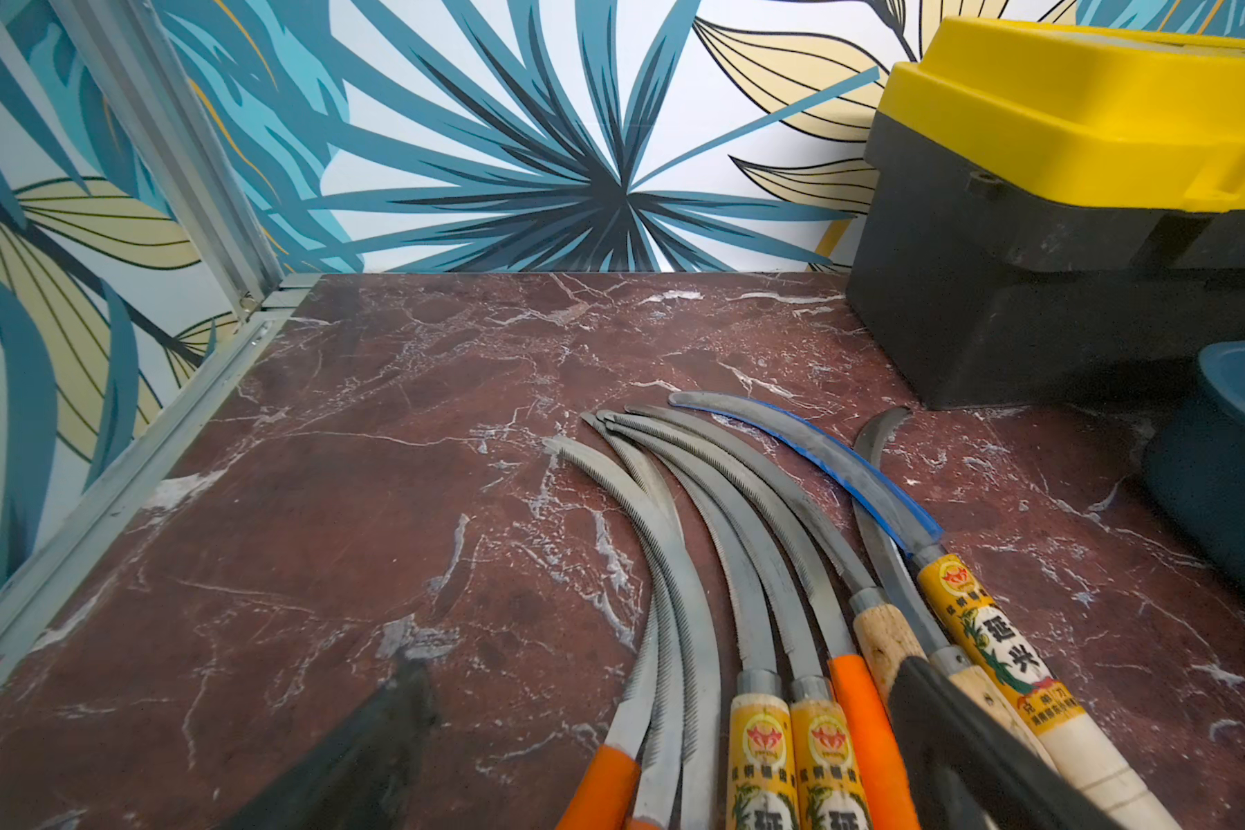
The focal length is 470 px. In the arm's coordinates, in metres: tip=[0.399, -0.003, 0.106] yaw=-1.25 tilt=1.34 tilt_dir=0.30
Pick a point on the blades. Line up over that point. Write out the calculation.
Blades: at (718, 517)
Going straight down, the gripper lands at: (641, 795)
Offset right in the picture ≈ 0.034 m
Offset up in the picture ≈ 0.106 m
Picture right, in the arm's axes = (cos(yaw), sin(yaw)) = (cos(-1.25), sin(-1.25)) = (0.315, -0.949)
Picture up, in the arm's axes = (-sin(yaw), cos(yaw)) = (0.949, 0.315)
Move = offset right * picture right + offset up * picture up = 0.034 * (0.315, -0.949) + 0.106 * (0.949, 0.315) = (0.111, 0.001) m
Goal = tip + move = (0.399, -0.003) + (0.111, 0.001) = (0.510, -0.002) m
Distance to move = sqrt(0.111^2 + 0.001^2) = 0.111 m
Lined up before the move (within 0.02 m)? 0.111 >= 0.02, so no
